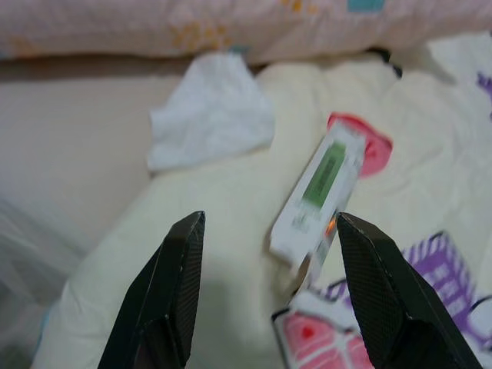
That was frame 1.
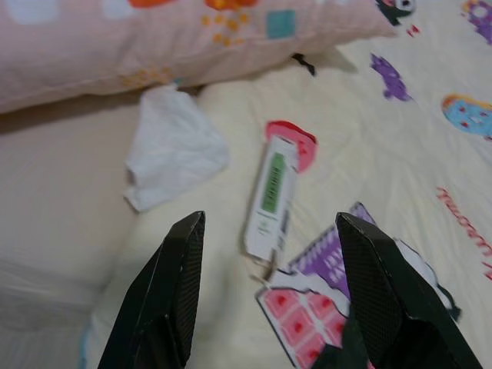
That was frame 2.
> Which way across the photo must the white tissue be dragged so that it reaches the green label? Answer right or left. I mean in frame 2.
right
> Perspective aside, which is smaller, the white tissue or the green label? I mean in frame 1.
the green label
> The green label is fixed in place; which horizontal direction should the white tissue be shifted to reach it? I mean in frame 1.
right
